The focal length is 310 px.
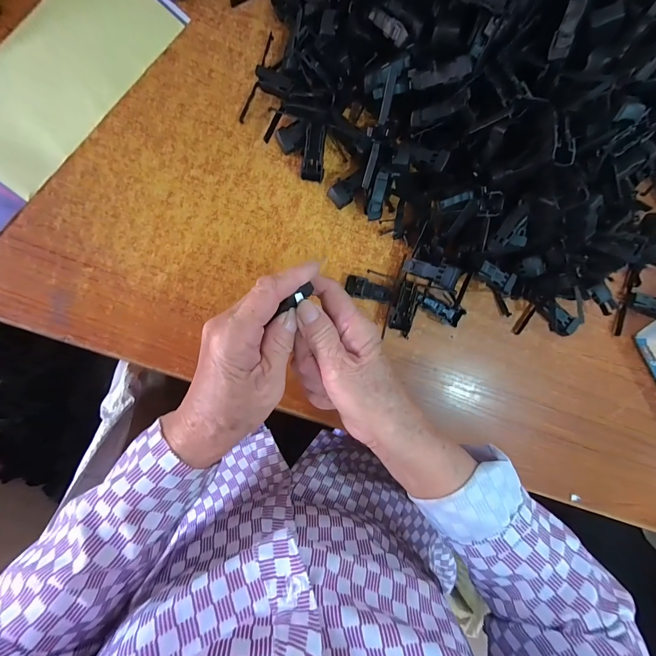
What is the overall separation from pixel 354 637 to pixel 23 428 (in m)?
0.574

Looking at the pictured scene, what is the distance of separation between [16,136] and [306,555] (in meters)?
0.407

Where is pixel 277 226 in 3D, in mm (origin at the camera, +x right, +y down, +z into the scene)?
(-49, -98, 299)

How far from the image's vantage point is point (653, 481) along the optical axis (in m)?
0.360

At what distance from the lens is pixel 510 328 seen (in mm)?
331

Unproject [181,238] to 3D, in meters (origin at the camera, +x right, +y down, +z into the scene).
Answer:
(-0.136, -0.083, 0.287)

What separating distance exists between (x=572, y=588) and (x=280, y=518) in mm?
216

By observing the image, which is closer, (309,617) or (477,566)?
(309,617)

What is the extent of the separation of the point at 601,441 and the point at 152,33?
0.615m

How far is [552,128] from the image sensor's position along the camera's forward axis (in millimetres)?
234

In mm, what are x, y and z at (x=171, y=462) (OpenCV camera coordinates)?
(-101, 87, 200)

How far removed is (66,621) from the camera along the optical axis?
191 mm

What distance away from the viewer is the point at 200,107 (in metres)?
0.284

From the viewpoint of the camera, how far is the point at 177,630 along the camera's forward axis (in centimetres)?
18.2

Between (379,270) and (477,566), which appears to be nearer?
(477,566)

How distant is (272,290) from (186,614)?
20.3 cm

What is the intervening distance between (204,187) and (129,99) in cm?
9.7

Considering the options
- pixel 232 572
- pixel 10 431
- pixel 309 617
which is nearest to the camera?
pixel 309 617

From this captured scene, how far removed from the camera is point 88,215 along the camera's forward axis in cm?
27.5

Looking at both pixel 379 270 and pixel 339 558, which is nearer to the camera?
pixel 339 558

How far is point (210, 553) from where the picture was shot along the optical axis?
24.9cm

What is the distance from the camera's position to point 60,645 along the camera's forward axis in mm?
194

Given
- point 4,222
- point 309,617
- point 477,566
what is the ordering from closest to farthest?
point 309,617
point 477,566
point 4,222
